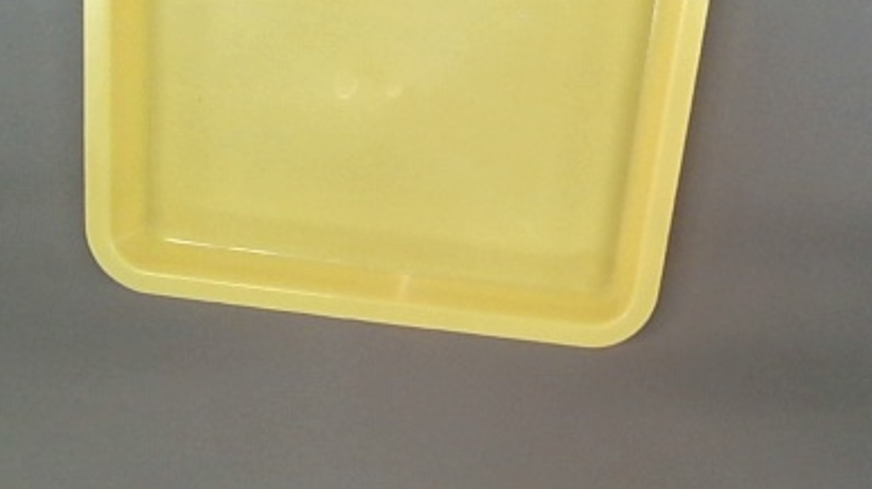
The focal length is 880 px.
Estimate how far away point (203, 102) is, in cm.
51.1
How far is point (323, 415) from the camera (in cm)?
56.3
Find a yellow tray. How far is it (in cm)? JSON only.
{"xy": [393, 64], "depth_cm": 50.4}
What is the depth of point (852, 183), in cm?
51.9
